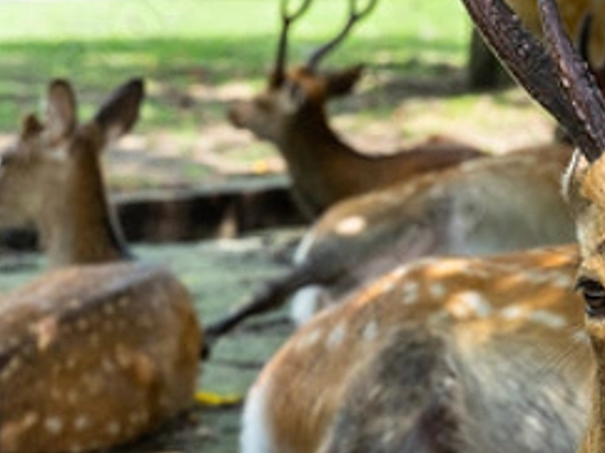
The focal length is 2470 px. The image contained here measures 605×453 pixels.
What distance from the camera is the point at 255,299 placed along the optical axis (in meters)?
8.09

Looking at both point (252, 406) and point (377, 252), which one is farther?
point (377, 252)

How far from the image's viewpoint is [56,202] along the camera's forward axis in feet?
27.6

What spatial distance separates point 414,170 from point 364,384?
13.0 ft

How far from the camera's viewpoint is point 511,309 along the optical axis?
5.90 metres

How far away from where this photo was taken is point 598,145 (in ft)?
11.2

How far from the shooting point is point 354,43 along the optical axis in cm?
1804

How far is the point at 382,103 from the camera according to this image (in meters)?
13.9

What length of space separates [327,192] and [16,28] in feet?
37.7

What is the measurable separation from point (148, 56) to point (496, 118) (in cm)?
567

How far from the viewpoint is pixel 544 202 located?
804 centimetres

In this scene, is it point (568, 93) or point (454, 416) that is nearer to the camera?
point (568, 93)

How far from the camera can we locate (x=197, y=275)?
9712 millimetres

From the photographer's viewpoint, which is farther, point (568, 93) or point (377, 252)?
point (377, 252)

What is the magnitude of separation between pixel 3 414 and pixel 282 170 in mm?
5682

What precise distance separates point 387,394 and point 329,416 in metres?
0.21

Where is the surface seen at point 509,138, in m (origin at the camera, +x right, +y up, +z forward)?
(1.03, 0.44, 12.34)

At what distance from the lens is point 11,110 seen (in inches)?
562

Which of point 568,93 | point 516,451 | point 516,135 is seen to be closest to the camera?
point 568,93

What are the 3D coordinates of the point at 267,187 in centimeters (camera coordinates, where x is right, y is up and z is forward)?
(-16, 17, 1112)

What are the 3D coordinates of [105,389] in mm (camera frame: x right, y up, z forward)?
(-526, -438, 6672)

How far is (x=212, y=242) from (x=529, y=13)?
1.84 meters

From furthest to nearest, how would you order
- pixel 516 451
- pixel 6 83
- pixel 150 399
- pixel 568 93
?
1. pixel 6 83
2. pixel 150 399
3. pixel 516 451
4. pixel 568 93
